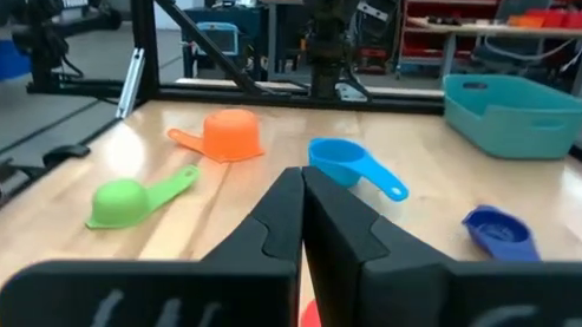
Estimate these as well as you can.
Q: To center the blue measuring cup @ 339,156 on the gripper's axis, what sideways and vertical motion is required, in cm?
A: Shift 8.4cm to the right and 15.6cm down.
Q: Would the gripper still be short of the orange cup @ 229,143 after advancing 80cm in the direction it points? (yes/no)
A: No
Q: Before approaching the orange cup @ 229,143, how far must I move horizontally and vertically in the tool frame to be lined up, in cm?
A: It's 5.6cm to the left and 16.1cm down.
